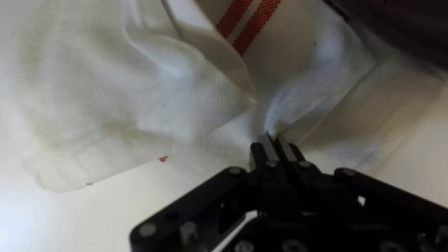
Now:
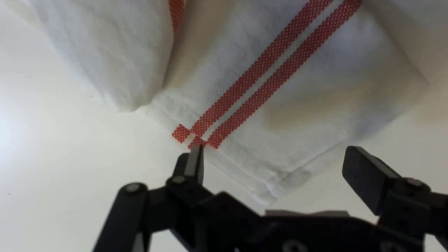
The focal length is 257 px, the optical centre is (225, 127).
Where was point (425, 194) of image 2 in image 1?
on the gripper
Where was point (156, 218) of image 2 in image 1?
on the gripper
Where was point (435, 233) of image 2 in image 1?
on the gripper
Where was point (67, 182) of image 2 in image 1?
out of view
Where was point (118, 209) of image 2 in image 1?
on the gripper
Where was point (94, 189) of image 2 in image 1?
out of view
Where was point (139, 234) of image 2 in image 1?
on the gripper
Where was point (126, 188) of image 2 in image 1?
on the gripper
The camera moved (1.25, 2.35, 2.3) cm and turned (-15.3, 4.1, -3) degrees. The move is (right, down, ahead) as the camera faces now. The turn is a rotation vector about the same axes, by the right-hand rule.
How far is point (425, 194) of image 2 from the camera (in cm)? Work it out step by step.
Same point in image 1: it moves with the camera, so can't triangulate
Depth by eye ≈ 11.2 cm
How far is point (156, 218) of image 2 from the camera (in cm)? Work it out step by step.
Same point in image 1: it moves with the camera, so can't triangulate
Depth by eye ≈ 11.0 cm
